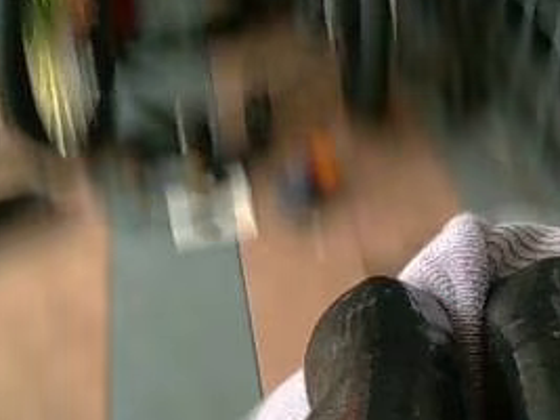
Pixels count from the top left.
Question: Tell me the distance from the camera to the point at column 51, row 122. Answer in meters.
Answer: It's about 1.218 m away.

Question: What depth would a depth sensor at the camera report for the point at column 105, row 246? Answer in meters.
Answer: 1.280 m, roughly.

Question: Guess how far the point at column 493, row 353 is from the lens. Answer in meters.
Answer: Its depth is about 0.073 m.

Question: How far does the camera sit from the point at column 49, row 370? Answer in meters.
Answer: 1.088 m, roughly.

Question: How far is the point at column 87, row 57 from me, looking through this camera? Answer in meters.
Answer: Depth: 1.293 m.

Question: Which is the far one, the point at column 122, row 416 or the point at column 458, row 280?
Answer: The point at column 122, row 416 is more distant.

